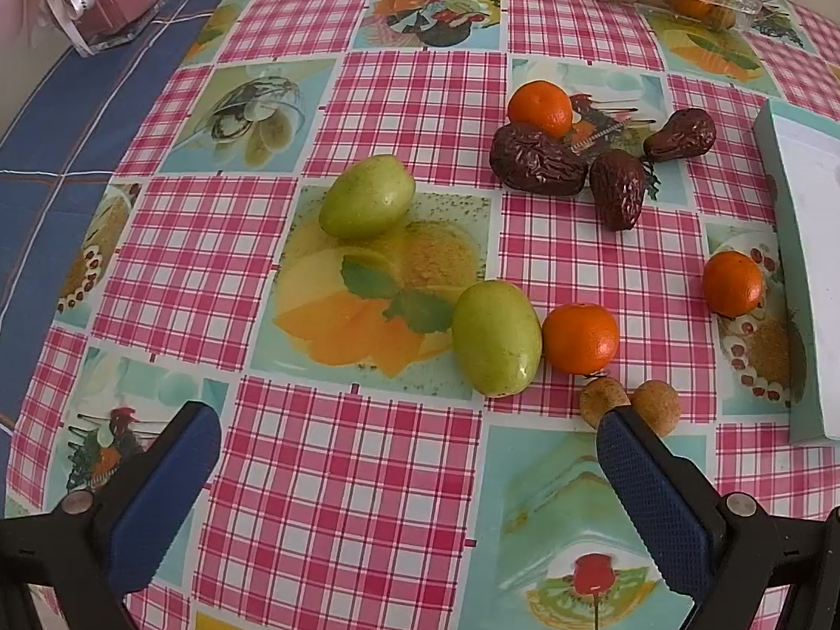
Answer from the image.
> After img = np.flipud(img), which side of the small brown round fruit at pixel <657, 404> is the green fruit at pixel <493, 327> on, left or right?
Left.
> Reading the image from its right edge, does the green fruit at pixel <493, 327> come later than the small brown round fruit at pixel <657, 404>?
Yes.
